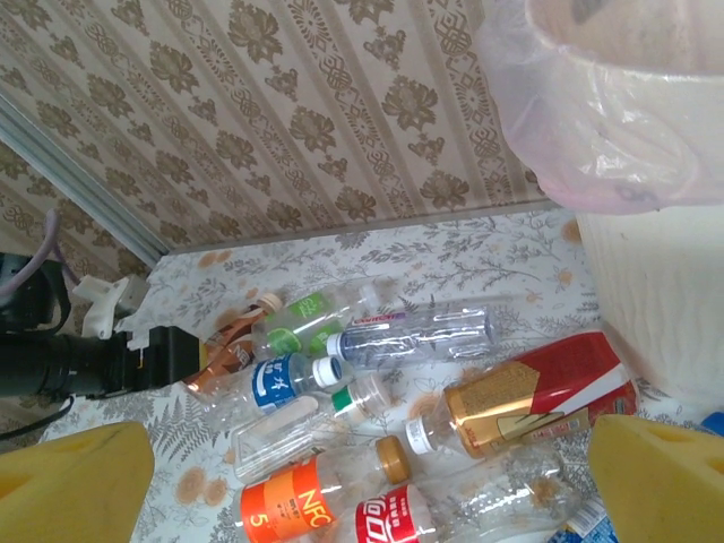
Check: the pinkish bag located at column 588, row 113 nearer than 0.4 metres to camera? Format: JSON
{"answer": true}

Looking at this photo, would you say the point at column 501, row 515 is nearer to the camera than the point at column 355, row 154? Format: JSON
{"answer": true}

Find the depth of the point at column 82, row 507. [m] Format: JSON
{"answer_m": 0.072}

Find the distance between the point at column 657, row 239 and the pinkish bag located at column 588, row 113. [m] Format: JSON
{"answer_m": 0.078}

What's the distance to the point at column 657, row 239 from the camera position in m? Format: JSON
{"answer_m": 0.221}

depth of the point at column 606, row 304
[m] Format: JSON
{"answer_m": 0.339}

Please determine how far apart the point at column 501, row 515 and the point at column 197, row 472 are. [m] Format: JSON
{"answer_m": 0.346}

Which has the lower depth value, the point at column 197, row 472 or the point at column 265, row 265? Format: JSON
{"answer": "point at column 197, row 472"}

